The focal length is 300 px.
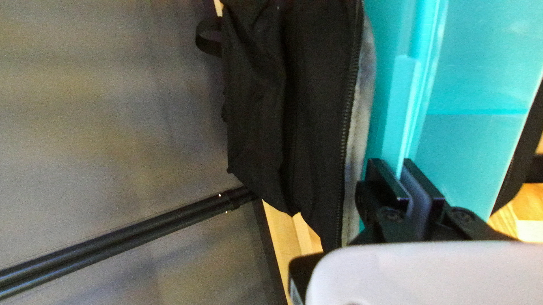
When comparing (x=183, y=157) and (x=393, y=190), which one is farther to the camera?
(x=183, y=157)

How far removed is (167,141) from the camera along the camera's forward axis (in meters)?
0.687

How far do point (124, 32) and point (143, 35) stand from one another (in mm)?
38

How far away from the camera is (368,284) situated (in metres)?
0.071

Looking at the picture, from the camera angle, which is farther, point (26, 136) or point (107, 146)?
point (107, 146)

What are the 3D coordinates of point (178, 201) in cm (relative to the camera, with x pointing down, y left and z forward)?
(9.9, 21.1, 69.5)

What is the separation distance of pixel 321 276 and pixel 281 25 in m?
0.334

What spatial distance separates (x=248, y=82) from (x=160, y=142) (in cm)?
34.4

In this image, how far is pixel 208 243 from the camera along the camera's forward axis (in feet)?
2.307

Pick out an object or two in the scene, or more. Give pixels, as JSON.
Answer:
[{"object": "glossy turquoise lunch box", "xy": [480, 141]}]

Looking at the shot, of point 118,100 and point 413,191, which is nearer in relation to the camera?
point 413,191

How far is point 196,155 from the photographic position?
2.382ft

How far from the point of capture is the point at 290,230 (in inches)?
20.89

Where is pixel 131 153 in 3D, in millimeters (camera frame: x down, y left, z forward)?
(-13, 295, 642)

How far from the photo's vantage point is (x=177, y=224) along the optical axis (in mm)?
672

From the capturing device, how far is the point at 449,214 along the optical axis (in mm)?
115

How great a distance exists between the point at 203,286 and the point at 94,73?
513 millimetres

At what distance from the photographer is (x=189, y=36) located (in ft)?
2.403
